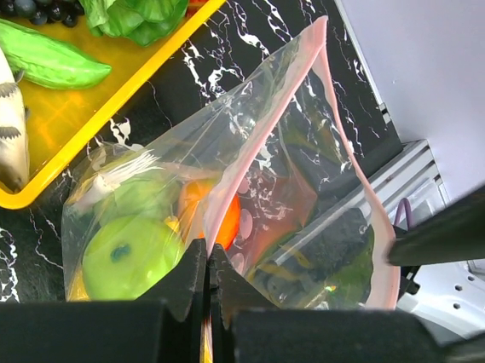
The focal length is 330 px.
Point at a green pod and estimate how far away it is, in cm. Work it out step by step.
Location: (54, 64)
Opposite edges: (36, 83), (54, 39)
Size in the image = sqrt((54 - 36)^2 + (83 - 39)^2) = 48 px
True size ≈ 4.3 cm
Distance from the camera = focal length * true size / size in the image = 330 * 4.3 / 48 = 29.6 cm
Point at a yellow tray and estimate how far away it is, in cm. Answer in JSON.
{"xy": [67, 118], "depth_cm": 35.0}
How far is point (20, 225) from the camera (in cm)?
33.3
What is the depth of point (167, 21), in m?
0.350
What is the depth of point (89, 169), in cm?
36.0
